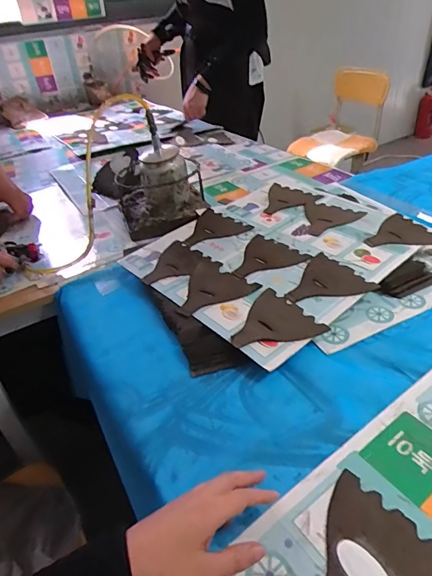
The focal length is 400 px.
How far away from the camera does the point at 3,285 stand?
2.431ft

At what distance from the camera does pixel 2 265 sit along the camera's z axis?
2.449ft

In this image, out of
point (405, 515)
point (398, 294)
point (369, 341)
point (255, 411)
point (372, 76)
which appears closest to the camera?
point (405, 515)

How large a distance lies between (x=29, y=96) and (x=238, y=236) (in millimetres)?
1734

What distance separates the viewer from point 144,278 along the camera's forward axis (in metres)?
0.694

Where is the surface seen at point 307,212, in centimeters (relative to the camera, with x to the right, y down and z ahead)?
(18.8, -15.5, 82.6)

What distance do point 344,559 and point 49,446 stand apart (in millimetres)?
821

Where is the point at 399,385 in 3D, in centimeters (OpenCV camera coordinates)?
(22.8, 12.2, 50.2)

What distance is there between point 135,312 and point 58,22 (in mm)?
2047

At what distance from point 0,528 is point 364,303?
733 millimetres

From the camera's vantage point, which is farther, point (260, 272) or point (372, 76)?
point (372, 76)

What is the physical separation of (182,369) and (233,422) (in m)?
0.107

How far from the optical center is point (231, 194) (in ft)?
3.288

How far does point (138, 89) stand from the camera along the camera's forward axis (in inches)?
83.27

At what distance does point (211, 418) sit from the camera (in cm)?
48.9

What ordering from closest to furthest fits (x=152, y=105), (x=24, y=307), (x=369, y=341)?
(x=369, y=341) < (x=24, y=307) < (x=152, y=105)

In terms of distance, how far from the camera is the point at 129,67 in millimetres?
2051

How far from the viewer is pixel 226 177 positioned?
1.089 meters

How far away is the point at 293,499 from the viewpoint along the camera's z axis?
0.398 metres

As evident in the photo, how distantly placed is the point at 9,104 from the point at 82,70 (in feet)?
1.262

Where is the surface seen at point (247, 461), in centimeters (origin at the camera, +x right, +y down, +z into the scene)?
(3.5, 19.0, 44.0)

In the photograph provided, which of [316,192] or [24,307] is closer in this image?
[24,307]
